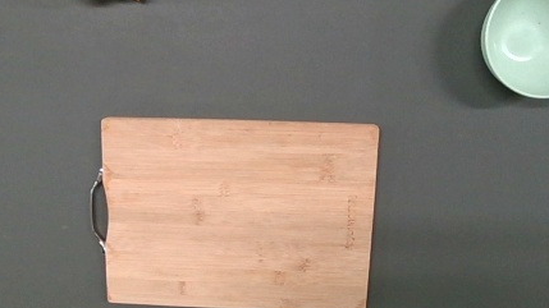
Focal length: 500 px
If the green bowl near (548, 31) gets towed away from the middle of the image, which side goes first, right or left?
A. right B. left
A
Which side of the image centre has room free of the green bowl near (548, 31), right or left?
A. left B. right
A
